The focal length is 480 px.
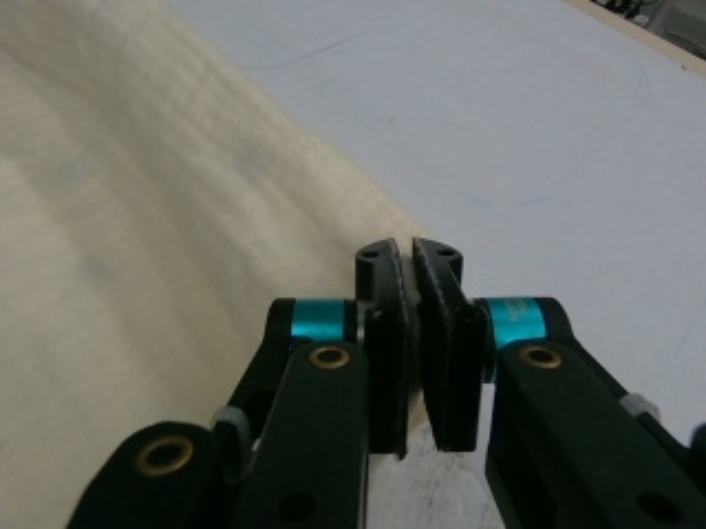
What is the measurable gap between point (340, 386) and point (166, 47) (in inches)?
6.27

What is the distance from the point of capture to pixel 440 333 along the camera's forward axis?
81mm

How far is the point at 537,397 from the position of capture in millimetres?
61

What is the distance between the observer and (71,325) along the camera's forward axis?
0.145 m

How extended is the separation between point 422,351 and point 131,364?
9.4cm

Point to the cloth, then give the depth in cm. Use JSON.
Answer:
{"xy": [54, 221], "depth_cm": 16.3}

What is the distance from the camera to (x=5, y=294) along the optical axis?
14.8 cm

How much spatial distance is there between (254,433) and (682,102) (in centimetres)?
30.3

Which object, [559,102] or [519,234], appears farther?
[559,102]

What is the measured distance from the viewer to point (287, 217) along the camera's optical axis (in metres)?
0.123

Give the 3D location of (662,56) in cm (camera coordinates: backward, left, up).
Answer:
(-29.4, -19.2, 12.9)

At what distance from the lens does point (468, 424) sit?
0.082 m

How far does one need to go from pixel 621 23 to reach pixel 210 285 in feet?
1.055

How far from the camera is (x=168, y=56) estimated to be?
0.171 metres

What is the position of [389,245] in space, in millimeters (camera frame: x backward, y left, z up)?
(-106, -8, 4)

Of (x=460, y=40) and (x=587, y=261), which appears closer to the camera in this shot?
(x=587, y=261)

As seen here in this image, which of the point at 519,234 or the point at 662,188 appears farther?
the point at 662,188

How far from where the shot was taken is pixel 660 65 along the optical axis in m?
0.287
